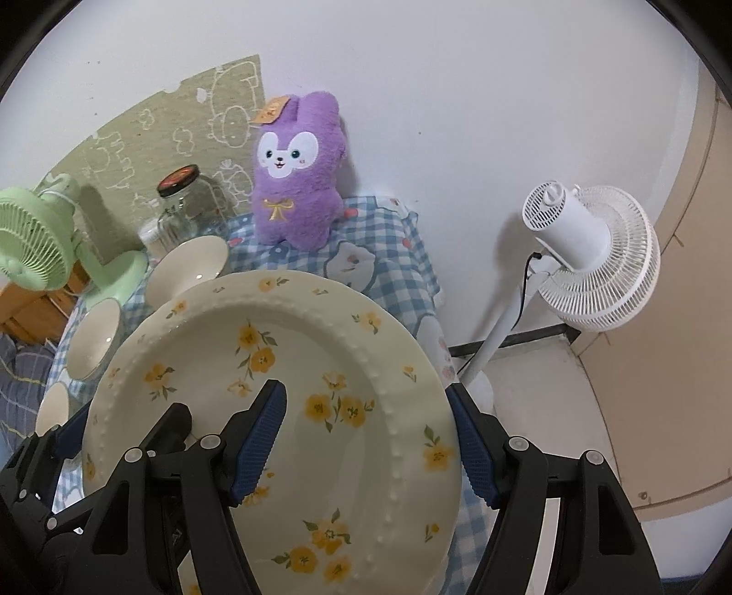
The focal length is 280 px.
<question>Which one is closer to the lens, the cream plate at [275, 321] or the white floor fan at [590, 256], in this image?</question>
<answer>cream plate</answer>
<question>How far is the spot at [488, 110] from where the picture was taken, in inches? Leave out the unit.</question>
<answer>13.3</answer>
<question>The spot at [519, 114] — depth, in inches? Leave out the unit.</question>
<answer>13.3</answer>
